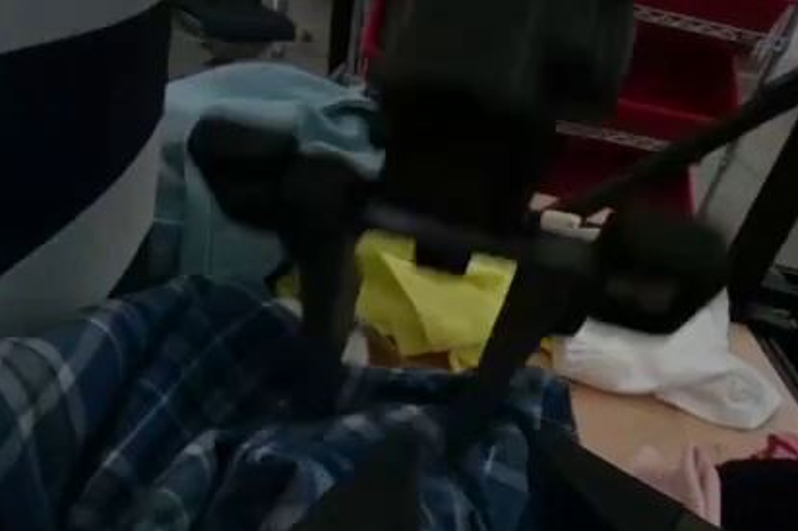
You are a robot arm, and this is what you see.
Ignoring sideways offset, the pink cloth at pixel x=789, y=444 is ahead of the fingertips along the approach axis by 205 mm.
Aligning the TCP with the pink cloth at pixel x=789, y=444 requires a shift to the right.
